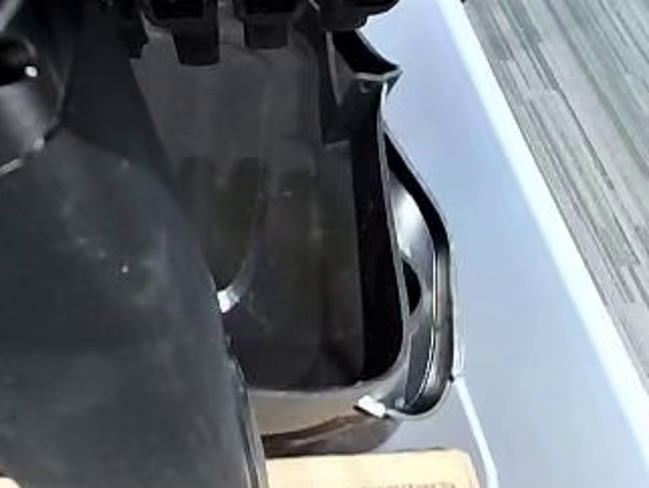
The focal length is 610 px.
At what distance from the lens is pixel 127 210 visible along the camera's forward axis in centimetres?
6.3

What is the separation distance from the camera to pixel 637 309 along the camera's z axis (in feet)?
3.85

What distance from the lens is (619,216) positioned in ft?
4.29

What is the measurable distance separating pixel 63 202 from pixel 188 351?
2.7cm

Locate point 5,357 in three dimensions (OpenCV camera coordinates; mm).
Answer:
(-35, 12, 62)

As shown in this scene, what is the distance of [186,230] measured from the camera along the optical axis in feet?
0.25

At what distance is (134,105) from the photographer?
0.214 feet

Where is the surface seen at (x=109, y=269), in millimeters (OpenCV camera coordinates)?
(-23, 3, 63)

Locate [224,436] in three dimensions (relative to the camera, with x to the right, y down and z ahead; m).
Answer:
(-0.015, 0.028, 0.091)

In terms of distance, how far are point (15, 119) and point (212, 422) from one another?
0.05 meters

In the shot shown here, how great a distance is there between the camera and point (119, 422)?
0.07 meters

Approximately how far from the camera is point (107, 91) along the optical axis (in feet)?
0.20

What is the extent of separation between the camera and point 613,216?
130.0 centimetres

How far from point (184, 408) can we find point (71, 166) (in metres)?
0.04

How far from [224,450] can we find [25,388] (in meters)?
0.04

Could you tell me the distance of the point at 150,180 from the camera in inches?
2.64
